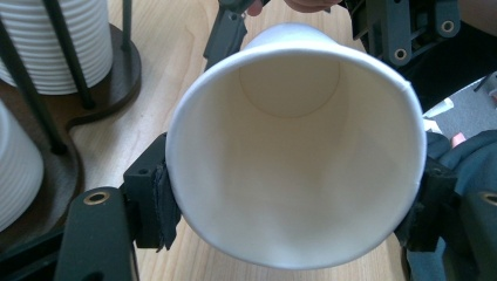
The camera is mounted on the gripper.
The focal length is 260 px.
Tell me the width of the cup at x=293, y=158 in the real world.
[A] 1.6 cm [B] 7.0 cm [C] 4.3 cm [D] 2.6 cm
B
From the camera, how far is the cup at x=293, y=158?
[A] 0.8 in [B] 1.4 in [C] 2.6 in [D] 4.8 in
D
